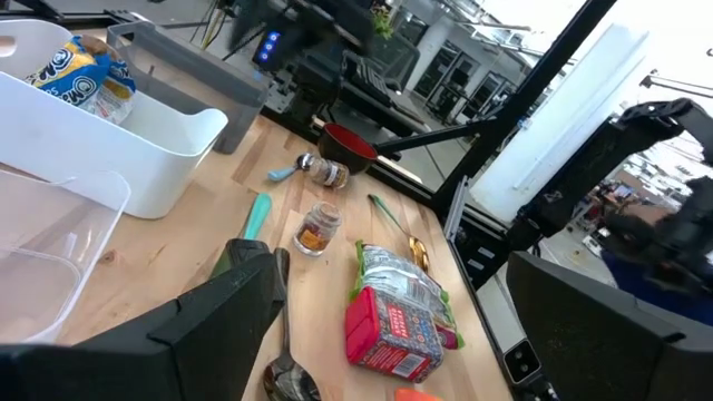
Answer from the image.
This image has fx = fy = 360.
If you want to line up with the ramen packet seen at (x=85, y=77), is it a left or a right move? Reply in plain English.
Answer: Should be left.
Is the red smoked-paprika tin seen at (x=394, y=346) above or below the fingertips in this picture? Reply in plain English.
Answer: In the picture, the red smoked-paprika tin seen at (x=394, y=346) is below the fingertips.
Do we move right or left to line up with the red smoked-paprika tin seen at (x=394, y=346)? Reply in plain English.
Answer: Right, judging by the image.
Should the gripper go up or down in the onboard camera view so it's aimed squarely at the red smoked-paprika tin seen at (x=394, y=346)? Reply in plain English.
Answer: Down, in the camera frame.
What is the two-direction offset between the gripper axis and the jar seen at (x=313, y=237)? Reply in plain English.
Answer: Aligning the claw with the jar seen at (x=313, y=237) in the end effector's frame takes 6.5 cm to the left and 12.6 cm down.
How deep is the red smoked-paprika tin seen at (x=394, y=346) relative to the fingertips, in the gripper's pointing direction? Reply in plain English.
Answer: 16.3 cm or so.
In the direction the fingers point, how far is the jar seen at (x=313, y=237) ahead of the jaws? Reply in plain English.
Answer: 28.8 cm.
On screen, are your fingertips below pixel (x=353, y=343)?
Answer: No.
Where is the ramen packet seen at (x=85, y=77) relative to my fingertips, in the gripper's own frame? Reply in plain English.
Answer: Move 23.3 cm to the left, 5.3 cm up and 20.9 cm forward.
